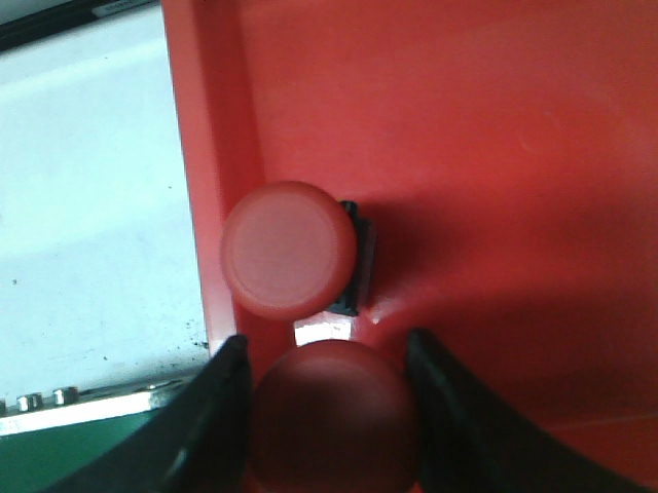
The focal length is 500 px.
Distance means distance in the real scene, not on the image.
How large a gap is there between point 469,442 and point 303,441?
36 millimetres

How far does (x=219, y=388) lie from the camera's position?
3.46 inches

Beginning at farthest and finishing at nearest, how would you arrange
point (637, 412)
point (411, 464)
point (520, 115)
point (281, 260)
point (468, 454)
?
point (520, 115), point (637, 412), point (281, 260), point (411, 464), point (468, 454)

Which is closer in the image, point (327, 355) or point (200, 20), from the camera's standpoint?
point (327, 355)

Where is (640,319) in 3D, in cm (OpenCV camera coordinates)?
(11.5, 3.1, 18.7)

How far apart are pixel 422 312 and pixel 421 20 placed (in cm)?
12.6

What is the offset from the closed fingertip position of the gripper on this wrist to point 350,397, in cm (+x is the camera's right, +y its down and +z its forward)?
(0.2, 0.0, -1.8)

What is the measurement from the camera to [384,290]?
209 mm

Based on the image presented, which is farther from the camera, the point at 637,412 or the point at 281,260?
the point at 637,412

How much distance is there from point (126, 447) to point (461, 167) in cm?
17.1

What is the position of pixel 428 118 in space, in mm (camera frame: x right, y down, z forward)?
(43, -49, 215)

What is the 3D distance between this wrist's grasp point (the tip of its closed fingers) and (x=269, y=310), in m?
0.03

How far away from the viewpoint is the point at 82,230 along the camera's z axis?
0.24 m

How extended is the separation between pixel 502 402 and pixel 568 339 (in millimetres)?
124

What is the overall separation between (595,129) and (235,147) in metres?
0.14

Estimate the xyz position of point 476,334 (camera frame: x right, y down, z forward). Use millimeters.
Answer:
(59, 39, 199)

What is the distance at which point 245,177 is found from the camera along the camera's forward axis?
0.21m

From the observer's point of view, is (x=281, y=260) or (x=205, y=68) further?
(x=205, y=68)

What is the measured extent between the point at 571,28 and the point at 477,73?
0.04 m

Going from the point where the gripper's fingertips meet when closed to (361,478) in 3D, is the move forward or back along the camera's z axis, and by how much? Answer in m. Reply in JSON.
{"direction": "back", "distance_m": 0.022}

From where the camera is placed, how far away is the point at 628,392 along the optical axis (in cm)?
18.2

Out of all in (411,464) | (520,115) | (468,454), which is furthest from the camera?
(520,115)

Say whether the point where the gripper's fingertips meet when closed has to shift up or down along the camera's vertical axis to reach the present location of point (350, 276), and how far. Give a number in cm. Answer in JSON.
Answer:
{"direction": "up", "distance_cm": 2.0}

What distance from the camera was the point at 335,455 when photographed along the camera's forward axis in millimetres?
95

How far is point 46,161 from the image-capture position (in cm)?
25.4

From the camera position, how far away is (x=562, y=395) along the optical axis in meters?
0.19

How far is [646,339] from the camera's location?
185 mm
